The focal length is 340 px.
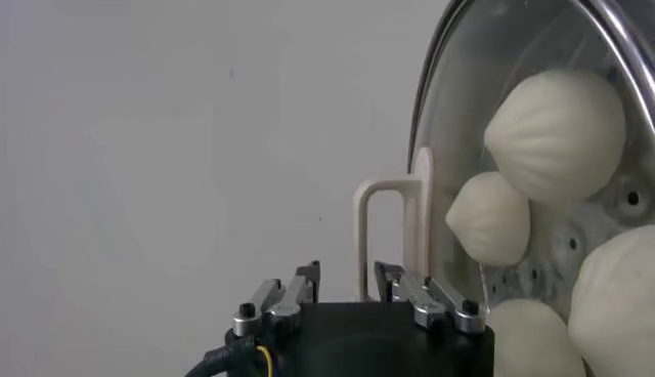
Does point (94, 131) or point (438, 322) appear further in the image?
point (94, 131)

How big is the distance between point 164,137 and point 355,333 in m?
0.484

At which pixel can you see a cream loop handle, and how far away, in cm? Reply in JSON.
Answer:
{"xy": [387, 231], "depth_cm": 52.7}

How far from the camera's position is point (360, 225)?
0.245m

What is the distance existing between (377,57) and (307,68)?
0.105 metres

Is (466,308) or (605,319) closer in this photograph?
(605,319)

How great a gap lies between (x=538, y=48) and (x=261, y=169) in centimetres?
38.8

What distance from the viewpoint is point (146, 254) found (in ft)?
1.746

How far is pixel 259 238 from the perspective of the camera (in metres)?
0.530

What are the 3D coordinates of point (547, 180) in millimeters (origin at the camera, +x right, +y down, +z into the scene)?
(121, -7, 185)

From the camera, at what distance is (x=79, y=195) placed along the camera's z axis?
534 mm

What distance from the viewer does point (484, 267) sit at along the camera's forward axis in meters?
0.331

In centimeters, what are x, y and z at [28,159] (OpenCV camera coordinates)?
(-47.8, -5.5, 53.4)

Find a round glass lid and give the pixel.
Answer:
[466,113]

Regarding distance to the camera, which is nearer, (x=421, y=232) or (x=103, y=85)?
(x=421, y=232)

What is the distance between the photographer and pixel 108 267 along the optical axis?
537mm

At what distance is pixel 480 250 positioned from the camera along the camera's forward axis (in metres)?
0.271

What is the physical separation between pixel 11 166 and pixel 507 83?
701 millimetres

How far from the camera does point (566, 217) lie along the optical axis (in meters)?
0.216
